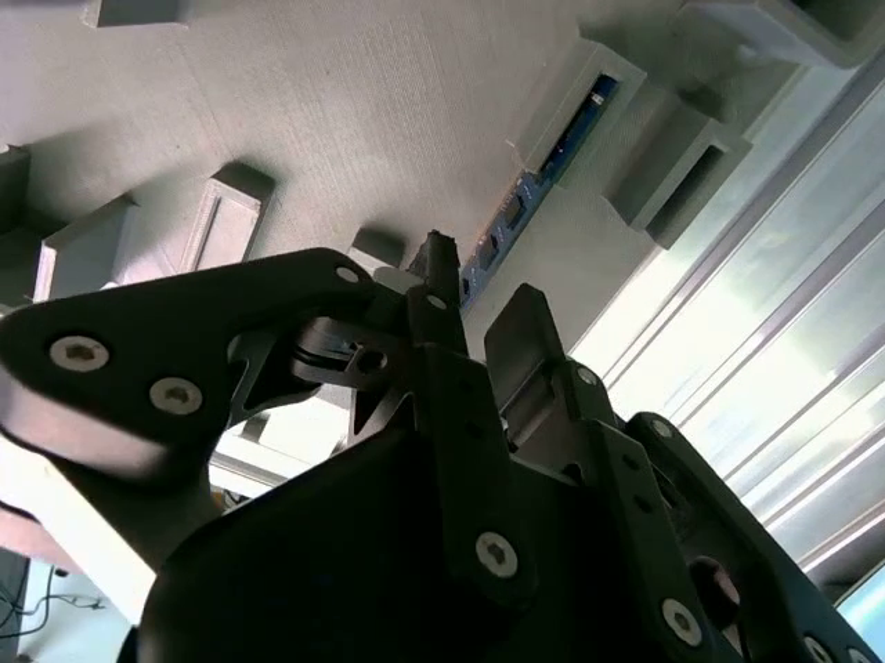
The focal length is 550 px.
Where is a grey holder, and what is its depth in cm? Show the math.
Location: (238, 192)
Opposite edges: (198, 214), (254, 232)
Span in pixels = √((254 − 198)² + (232 − 214)²) = 59 px
True span ≈ 1.8 cm
Depth = focal length × true span ÷ span in pixels = 550 × 1.8 ÷ 59 = 16.8 cm
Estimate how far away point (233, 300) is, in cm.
9.2
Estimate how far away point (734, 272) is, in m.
0.194
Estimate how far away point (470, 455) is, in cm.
8.1
